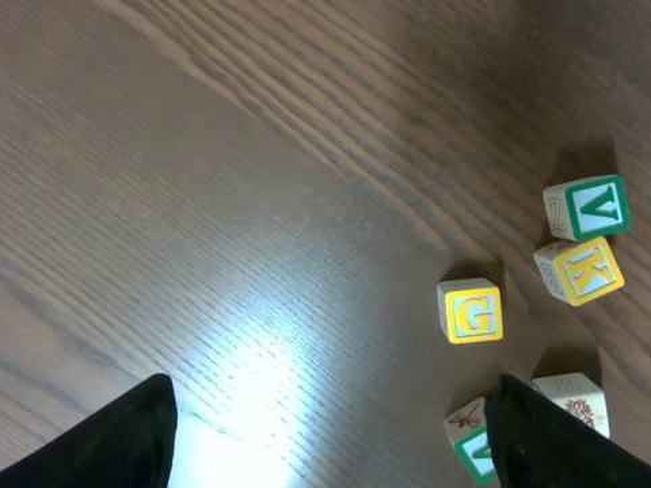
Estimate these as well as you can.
How distant is the surface at (30,152) from the surface at (479,263) (cm)? No need to be exact. Leave out the unit.
=> 30
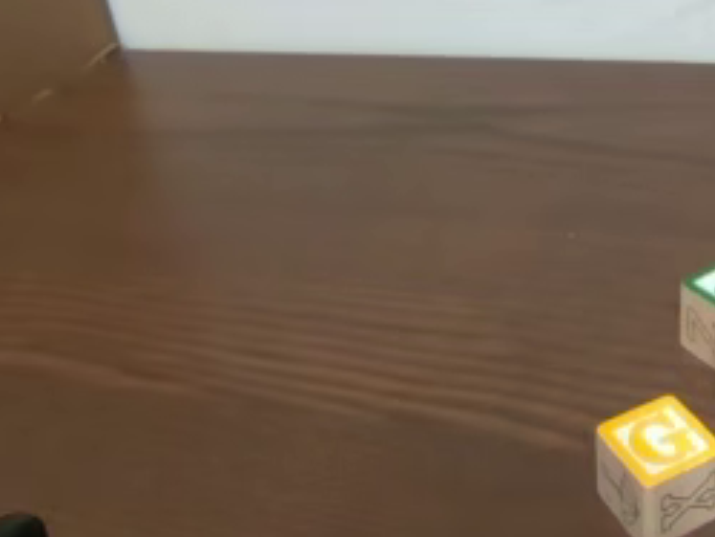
How distant is the surface at (337,518) from the surface at (478,216) (cm)? No need to be exact. Leave out the unit.
=> 20
